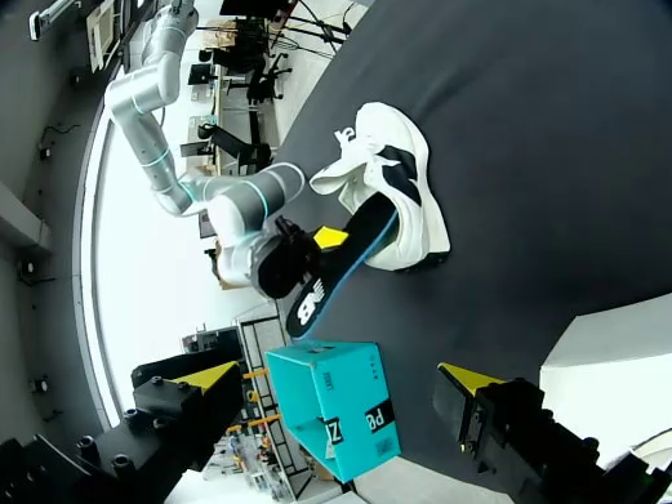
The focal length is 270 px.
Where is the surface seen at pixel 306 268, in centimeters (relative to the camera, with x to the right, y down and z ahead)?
(-4.6, 2.6, 41.9)

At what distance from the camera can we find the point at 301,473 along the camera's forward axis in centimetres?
282.3

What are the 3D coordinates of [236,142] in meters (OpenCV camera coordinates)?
(-0.947, -1.057, 2.341)

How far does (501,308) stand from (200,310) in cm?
321.0

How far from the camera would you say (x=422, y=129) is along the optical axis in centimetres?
38.5

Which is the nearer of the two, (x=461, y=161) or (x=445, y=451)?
(x=461, y=161)

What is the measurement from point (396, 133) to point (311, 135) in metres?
0.391

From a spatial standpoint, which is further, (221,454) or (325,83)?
(221,454)

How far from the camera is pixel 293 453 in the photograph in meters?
2.955

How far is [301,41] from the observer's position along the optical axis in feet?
8.077

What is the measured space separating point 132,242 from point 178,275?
759mm

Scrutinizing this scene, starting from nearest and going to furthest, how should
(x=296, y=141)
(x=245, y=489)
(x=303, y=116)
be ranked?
(x=303, y=116), (x=296, y=141), (x=245, y=489)

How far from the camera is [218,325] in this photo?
2933 millimetres

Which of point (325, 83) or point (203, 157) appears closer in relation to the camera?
point (325, 83)

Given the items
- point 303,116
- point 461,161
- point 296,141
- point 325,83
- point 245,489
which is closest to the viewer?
point 461,161

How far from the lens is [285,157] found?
894 millimetres

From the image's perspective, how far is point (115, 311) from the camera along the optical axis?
7.764 ft

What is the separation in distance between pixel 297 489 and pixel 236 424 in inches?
54.43

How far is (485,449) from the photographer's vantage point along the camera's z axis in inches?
2.10

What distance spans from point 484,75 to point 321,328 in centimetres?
73.0

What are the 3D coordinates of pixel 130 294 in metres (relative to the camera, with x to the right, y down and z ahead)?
(-2.417, 0.465, 2.515)

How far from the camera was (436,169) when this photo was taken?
37.4 cm

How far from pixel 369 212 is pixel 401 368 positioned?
0.315 m
